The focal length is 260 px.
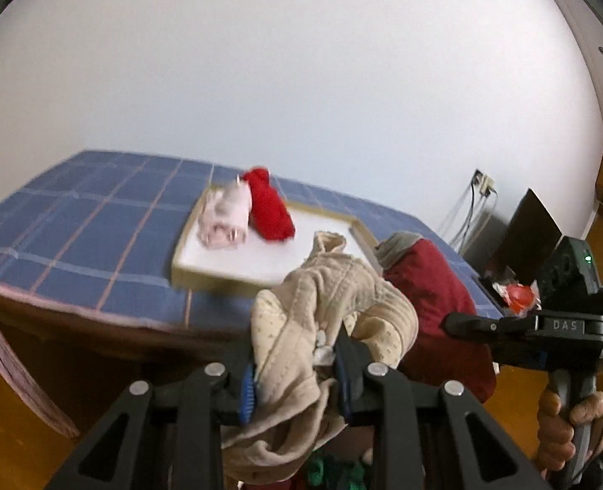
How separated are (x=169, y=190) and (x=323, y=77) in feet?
1.724

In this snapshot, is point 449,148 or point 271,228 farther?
point 449,148

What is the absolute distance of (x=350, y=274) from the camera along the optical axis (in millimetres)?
110

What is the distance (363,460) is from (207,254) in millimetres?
369

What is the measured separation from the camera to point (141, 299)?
217mm

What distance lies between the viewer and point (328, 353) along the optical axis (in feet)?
0.295

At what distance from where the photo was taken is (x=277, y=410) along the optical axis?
0.241ft

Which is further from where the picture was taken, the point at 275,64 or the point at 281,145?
the point at 281,145

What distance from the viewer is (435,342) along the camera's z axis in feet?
0.656

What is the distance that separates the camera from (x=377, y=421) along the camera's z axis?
0.059m

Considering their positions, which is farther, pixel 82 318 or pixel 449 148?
pixel 449 148

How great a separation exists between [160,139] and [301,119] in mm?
405

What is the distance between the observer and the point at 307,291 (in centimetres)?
10.2

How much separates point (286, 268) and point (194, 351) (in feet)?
0.571

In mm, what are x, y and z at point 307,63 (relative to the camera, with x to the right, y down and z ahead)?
(17, -510, 597)

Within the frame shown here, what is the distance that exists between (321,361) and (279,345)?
0.017m

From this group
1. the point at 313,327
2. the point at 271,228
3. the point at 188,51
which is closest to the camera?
the point at 313,327

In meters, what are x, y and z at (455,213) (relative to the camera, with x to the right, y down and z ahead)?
(0.735, -0.157, 1.076)

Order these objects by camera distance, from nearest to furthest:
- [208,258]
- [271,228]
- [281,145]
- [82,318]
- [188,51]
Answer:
[82,318], [208,258], [271,228], [188,51], [281,145]

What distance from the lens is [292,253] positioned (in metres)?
0.386

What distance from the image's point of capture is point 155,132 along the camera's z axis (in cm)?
58.5

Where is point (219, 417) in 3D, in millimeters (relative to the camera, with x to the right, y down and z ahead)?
(-24, 50, 60)

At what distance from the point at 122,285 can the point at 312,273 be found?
0.223 metres
